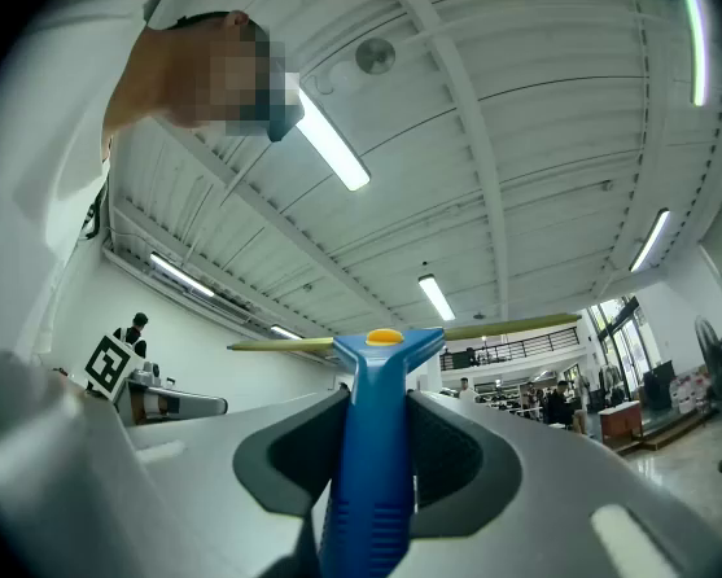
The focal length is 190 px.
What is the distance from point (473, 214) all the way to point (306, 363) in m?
5.61

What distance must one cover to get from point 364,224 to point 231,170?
1.43 m

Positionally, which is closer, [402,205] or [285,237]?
[402,205]

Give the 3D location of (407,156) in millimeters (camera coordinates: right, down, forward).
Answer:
(351, -1067, 1376)

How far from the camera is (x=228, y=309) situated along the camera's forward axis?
3.65 metres

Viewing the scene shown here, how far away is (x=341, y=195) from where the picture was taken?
5.742 feet

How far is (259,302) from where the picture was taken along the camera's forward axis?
339.4 centimetres

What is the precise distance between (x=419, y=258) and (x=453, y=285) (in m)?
0.81

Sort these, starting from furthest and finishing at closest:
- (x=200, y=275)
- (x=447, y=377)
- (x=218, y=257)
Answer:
(x=447, y=377), (x=200, y=275), (x=218, y=257)

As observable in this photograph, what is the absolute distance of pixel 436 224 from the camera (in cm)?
188.4

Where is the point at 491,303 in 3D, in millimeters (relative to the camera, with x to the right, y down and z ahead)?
(2290, 246, 2987)

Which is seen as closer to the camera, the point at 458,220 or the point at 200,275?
the point at 458,220

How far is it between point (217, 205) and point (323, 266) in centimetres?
143.9

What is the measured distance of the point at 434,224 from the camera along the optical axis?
1.89 metres

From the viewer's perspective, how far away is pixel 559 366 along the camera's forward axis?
337.4cm

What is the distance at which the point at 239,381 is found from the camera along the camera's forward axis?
3934 mm

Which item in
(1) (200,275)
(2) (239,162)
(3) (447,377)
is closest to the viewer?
(2) (239,162)

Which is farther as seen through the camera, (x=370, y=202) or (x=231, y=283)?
(x=231, y=283)

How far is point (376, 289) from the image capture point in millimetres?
2981

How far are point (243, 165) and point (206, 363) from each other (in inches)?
159.01

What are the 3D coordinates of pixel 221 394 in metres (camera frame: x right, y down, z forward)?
(-3.118, 2.251, 3.518)

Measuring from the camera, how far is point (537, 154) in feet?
3.53

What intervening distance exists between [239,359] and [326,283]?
3.14 m
